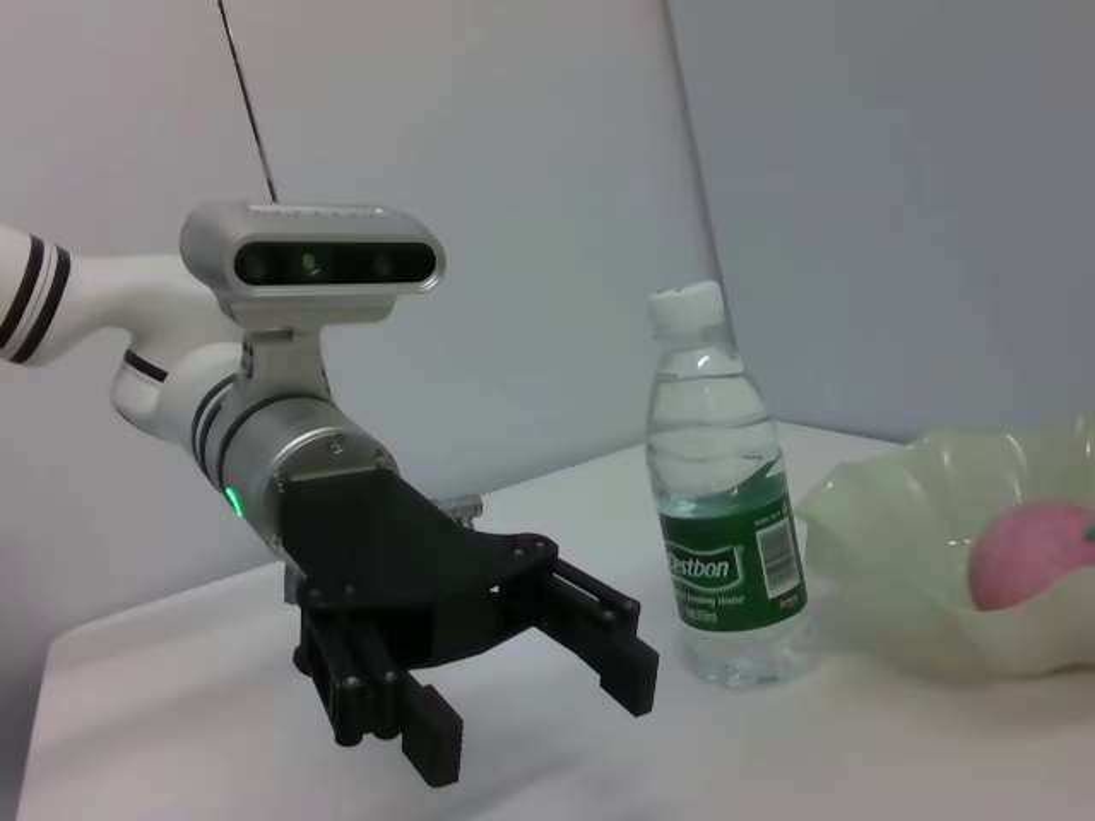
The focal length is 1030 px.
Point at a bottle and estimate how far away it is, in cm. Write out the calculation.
Location: (712, 445)
Endpoints: (682, 289), (757, 682)
Apparent size = √((757 − 682)² + (682 − 289)²) = 400 px
Actual size ≈ 17.5 cm
Depth = focal length × actual size ÷ apparent size = 1030 × 17.5 ÷ 400 = 45.1 cm
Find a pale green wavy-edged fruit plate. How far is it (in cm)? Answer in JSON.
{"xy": [895, 522], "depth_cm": 52.6}
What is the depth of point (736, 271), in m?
0.895
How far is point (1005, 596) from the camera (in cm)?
41.7
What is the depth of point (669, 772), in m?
0.409
